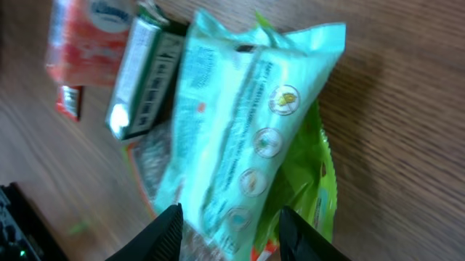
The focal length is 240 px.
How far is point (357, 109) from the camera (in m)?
0.122
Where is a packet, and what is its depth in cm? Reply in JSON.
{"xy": [155, 43], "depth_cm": 14.9}
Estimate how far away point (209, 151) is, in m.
0.113
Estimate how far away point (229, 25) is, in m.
0.153
